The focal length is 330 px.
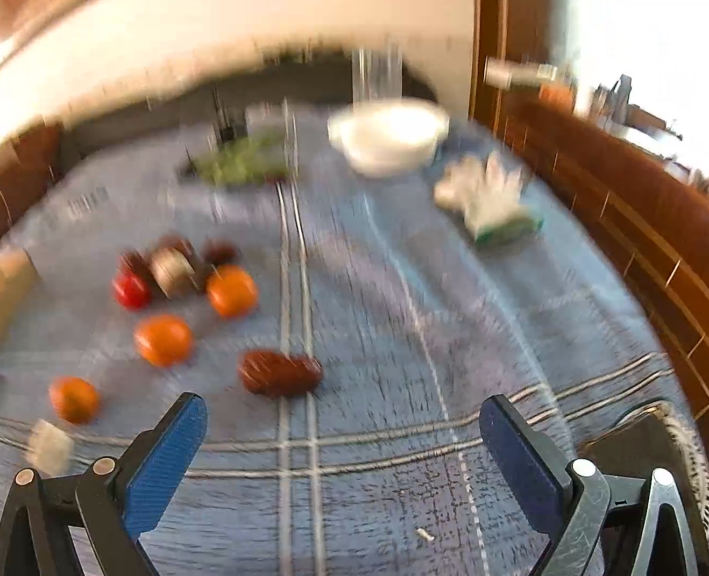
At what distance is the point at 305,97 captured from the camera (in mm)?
1154

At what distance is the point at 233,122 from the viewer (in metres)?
0.474

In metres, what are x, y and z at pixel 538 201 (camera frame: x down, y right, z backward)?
(-0.101, 0.214, -0.333)

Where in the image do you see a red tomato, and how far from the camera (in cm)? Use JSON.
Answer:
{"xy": [132, 291], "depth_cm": 21.0}

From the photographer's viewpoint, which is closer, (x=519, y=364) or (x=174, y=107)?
(x=519, y=364)

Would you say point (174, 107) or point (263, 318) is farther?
point (174, 107)

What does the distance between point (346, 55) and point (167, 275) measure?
1347 mm

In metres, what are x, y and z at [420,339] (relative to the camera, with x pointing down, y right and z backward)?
(0.032, 0.041, -0.199)

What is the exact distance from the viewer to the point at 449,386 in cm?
17.4

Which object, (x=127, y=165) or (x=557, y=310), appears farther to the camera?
(x=127, y=165)

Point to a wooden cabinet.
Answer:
(671,230)

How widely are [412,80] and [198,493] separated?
4.640 feet

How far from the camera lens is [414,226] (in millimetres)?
287

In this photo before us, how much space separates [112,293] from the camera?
9.46 inches

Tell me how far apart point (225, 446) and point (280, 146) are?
462 millimetres

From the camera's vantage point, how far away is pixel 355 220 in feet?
0.945

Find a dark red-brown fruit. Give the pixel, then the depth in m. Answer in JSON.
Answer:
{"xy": [279, 373], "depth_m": 0.164}

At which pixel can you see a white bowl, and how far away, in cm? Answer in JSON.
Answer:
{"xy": [389, 136], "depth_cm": 42.1}

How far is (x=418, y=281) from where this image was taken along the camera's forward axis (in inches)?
9.01

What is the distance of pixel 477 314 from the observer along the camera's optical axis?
19.8 centimetres

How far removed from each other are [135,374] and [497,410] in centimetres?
21.0
